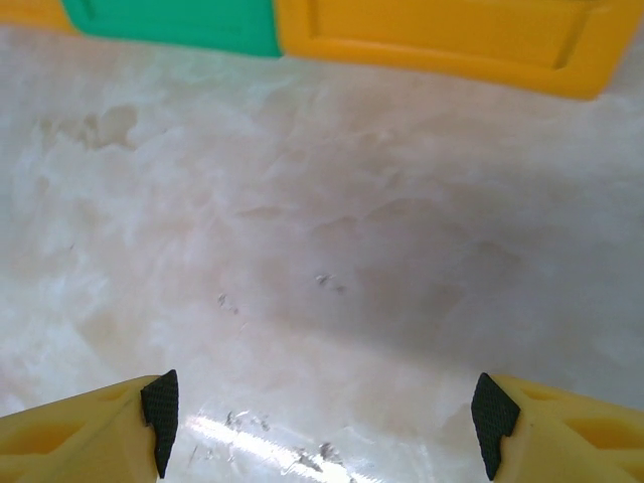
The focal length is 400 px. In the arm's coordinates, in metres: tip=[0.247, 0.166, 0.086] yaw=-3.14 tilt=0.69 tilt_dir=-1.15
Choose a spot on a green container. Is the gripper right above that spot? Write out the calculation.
Green container: pixel (235, 25)
Going straight down, the gripper lands at: (382, 360)
Gap right in the picture ≈ -0.050 m
Gap up in the picture ≈ 0.139 m
Picture right, in the arm's axes = (cos(yaw), sin(yaw)) = (cos(-3.14), sin(-3.14)) = (-1.000, -0.002)
Picture up, in the arm's axes = (-sin(yaw), cos(yaw)) = (0.002, -1.000)
Move = gap right × picture right + gap up × picture up = -0.050 × (-1.000, -0.002) + 0.139 × (0.002, -1.000) = (0.050, -0.139) m
New position = tip + move = (0.247, 0.166) + (0.050, -0.139) = (0.297, 0.027) m
Length of the move = √(0.050² + (-0.139)²) = 0.148 m
Lined up (within 0.02 m)? 0.148 ≥ 0.02, so no
